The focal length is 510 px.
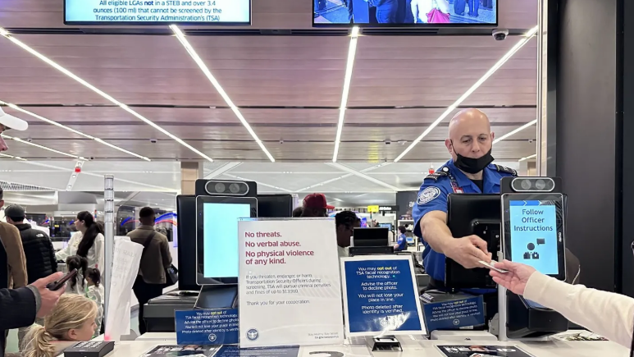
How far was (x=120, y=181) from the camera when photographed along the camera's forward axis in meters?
17.8

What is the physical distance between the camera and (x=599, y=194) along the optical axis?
93.5 inches

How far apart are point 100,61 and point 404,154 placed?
289 inches

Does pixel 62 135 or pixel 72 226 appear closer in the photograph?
pixel 62 135

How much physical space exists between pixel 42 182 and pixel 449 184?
18764mm

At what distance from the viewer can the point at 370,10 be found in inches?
104

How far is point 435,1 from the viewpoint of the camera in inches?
104

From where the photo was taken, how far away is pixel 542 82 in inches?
115

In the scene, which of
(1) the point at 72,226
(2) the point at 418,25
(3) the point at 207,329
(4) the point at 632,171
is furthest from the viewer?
(1) the point at 72,226

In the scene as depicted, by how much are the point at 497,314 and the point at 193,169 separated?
11.3 m

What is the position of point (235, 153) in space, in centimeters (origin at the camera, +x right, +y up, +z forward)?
(-172, 54, 1081)

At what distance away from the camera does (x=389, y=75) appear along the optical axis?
16.9ft

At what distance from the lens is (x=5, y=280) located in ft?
5.45

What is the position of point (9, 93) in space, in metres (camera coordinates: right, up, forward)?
(-3.60, 1.00, 6.06)

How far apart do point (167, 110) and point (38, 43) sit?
257 centimetres

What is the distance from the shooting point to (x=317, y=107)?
263 inches

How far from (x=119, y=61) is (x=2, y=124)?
330cm

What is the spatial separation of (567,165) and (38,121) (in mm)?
7320

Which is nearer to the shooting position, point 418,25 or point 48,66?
point 418,25

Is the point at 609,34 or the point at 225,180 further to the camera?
the point at 609,34

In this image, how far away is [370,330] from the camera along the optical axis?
4.82ft

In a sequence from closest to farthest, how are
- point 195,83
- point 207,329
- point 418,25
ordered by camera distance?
point 207,329, point 418,25, point 195,83

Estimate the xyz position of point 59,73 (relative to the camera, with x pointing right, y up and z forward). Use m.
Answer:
(-2.58, 1.05, 5.17)
